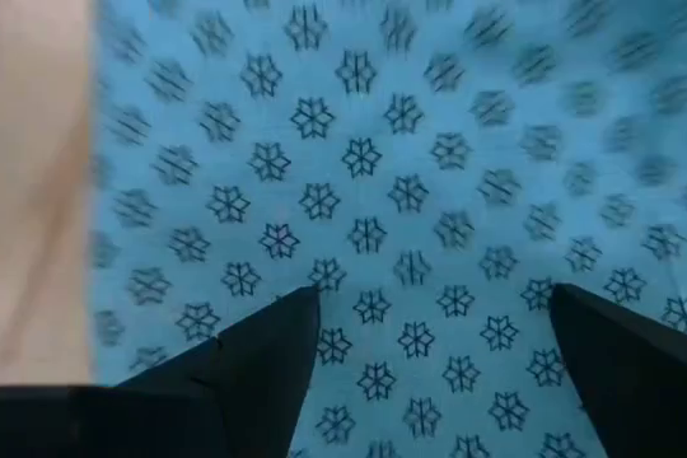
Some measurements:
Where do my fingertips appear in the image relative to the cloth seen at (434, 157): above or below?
In the image, the fingertips are below the cloth seen at (434, 157).
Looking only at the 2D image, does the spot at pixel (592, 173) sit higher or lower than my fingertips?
The spot at pixel (592, 173) is higher in the 2D image.
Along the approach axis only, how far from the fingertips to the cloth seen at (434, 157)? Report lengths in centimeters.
Still 1.3 centimeters.
